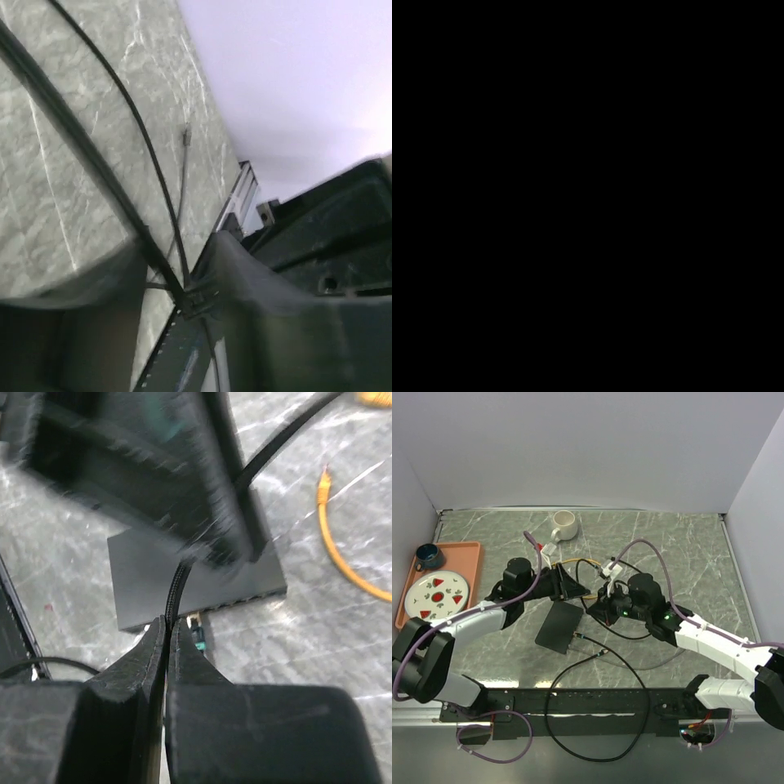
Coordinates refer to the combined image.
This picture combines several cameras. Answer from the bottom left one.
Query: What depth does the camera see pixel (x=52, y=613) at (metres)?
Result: 0.356 m
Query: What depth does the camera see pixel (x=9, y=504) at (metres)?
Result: 0.416 m
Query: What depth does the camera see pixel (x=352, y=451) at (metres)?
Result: 0.317 m
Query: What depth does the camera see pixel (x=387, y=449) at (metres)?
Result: 0.309 m
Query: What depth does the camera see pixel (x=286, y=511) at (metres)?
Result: 0.318 m
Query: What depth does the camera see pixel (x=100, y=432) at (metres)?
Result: 0.102 m
